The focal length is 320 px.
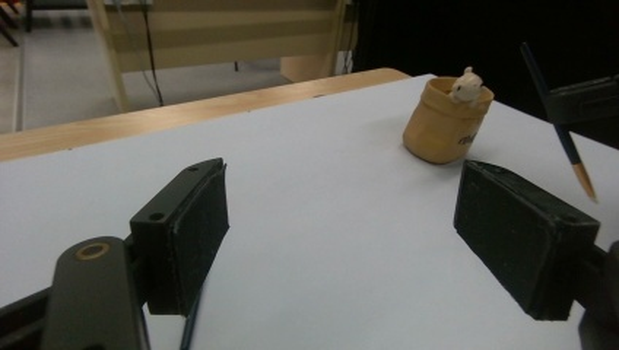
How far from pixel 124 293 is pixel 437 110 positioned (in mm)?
338

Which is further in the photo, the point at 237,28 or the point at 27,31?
the point at 27,31

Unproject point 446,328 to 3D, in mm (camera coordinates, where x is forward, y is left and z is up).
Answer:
(205, -89, -100)

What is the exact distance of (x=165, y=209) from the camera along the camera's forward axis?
0.074 m

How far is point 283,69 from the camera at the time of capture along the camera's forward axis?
96.37 inches

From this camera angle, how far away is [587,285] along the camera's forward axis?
0.219ft

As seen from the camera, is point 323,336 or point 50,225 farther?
point 50,225

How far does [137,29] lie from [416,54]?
1.156 m

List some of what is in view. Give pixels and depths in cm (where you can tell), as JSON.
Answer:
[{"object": "held pencil", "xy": [562, 134]}, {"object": "cup", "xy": [444, 127], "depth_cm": 33.6}]

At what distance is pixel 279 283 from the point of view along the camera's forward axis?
0.220 metres

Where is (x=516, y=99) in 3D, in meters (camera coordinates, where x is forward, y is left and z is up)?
(0.971, -0.639, 0.233)

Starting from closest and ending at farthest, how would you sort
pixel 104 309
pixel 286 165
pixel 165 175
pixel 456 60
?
pixel 104 309 < pixel 165 175 < pixel 286 165 < pixel 456 60

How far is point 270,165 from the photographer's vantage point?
1.080ft

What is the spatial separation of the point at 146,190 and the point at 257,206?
0.100 meters

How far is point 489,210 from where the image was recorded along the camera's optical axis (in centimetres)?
8.9

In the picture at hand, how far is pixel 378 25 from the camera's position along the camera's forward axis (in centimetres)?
145.2

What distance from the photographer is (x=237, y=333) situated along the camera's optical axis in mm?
190

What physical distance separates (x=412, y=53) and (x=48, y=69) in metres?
2.378
